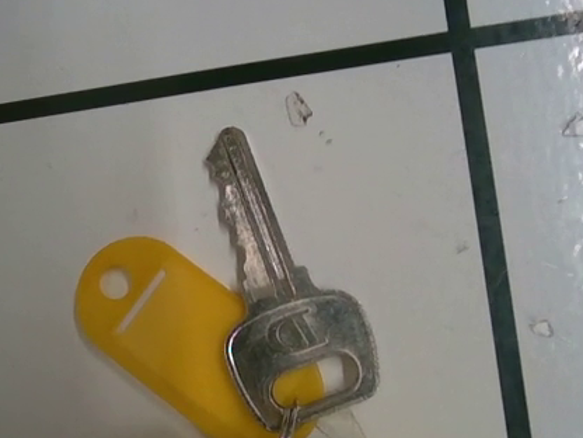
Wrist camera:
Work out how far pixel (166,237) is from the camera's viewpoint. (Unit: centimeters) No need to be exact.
The camera is 10 centimeters from pixel (166,237).
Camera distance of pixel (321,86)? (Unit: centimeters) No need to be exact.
Looks like 10 centimeters.
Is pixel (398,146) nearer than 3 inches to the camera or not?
Nope.
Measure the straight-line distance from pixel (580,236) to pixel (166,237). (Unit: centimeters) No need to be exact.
My estimate is 7 centimeters.
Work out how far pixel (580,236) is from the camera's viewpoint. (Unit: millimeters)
It's about 96 millimeters away.
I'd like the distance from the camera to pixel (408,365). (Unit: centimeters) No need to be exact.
Estimated at 9 centimeters.
